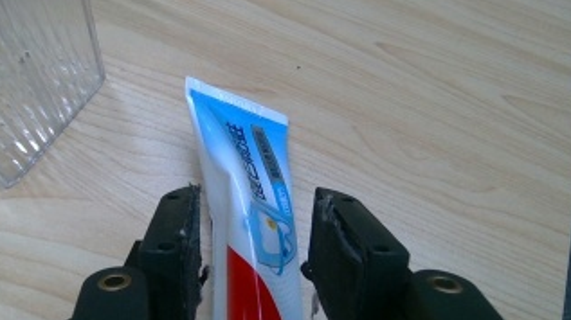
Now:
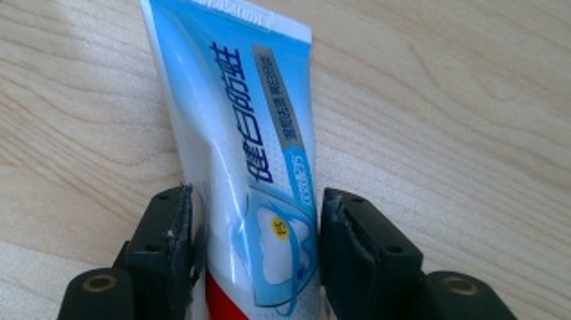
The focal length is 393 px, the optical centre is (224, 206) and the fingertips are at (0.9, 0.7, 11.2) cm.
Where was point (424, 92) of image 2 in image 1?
[364, 155]
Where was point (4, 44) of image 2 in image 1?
[88, 126]
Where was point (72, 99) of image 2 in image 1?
[131, 159]
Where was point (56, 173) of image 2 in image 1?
[119, 205]
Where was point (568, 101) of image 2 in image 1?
[463, 160]
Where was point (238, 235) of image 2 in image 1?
[245, 225]
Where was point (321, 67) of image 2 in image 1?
[295, 140]
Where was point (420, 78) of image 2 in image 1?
[361, 146]
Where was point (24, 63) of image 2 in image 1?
[100, 138]
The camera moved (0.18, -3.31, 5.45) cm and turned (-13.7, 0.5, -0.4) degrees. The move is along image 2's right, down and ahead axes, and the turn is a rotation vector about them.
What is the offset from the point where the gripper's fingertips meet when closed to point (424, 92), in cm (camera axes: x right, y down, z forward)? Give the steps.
Match in image 1: (364, 155)
Lens distortion: small
With the camera's turn undone = (364, 155) rotated by (13.7, -0.5, 0.4) degrees = (369, 56)
Disparity in x = 369 − 424 = -55 px
Pixels from centre = 369 − 224 = 145 px
Depth = (focal length × move right − pixels from centre × move ahead) / disparity = (393 × 0.18 − 145 × 5.45) / (-55) = (70.74 − 790.25) / (-55) = -719.51 / (-55) = 13.1 cm
Right of the camera = (x − centre x) × depth / focal length = (424 − 224) × 13.1 / 393 = 6.7 cm
Down from the camera = (y − centre y) × depth / focal length = (92 − 206) × 13.1 / 393 = -3.8 cm
From the fingertips = (right, down, depth) − fingertips = (6.7, -3.8, 13.1) − (0.9, 0.7, 11.2) = (5.8, -4.5, 1.9) cm
If I closed now, would that point be between the fingertips? no
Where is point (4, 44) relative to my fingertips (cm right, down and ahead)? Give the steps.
Match in image 1: (88, 126)
Lens distortion: small
With the camera's turn undone = (88, 126) rotated by (13.7, -0.5, 0.4) degrees = (74, 19)
Disparity in x = 74 − 4 = 70 px
Pixels from centre = 74 − 224 = -150 px
Depth = (focal length × move right − pixels from centre × move ahead) / disparity = (393 × 0.18 − (-150) × 5.45) / 70 = (70.74 − (-817.5)) / 70 = 888.24 / 70 = 12.7 cm
Right of the camera = (x − centre x) × depth / focal length = (4 − 224) × 12.7 / 393 = -7.1 cm
Down from the camera = (y − centre y) × depth / focal length = (44 − 206) × 12.7 / 393 = -5.2 cm
From the fingertips = (right, down, depth) − fingertips = (-7.1, -5.2, 12.7) − (0.9, 0.7, 11.2) = (-8.0, -5.9, 1.5) cm
If I closed now, would that point be between the fingertips? no
